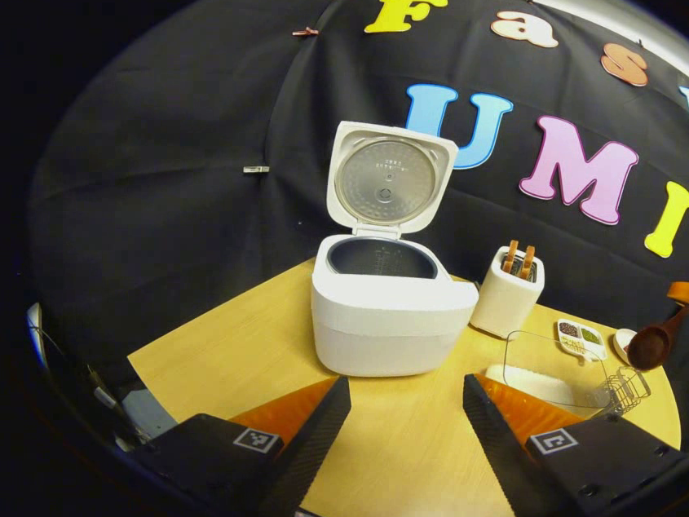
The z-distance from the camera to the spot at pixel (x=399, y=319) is 30.0 cm.
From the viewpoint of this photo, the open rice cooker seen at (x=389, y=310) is 29.3 cm away.
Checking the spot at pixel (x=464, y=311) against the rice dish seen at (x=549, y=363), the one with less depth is the spot at pixel (x=464, y=311).
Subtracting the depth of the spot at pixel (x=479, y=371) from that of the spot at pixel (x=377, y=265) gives 17.1 cm.
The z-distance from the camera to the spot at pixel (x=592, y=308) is 51.8 cm.
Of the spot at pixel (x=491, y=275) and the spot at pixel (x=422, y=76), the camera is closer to the spot at pixel (x=491, y=275).
